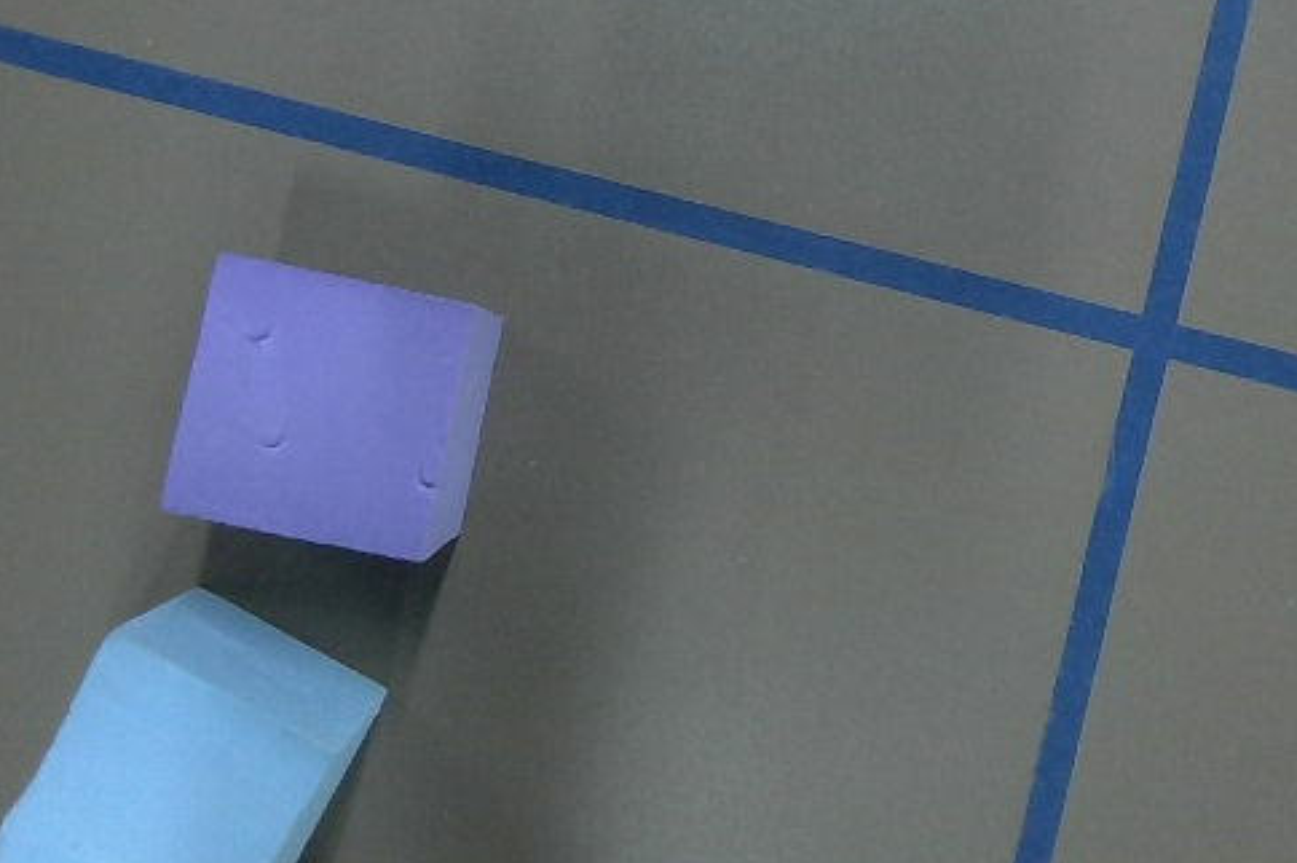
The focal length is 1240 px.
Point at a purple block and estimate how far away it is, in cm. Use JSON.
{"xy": [330, 416], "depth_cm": 28.3}
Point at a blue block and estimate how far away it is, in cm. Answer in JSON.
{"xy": [170, 808], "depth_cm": 27.1}
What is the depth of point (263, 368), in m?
0.28
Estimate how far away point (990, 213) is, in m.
0.35
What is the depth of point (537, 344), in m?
0.34
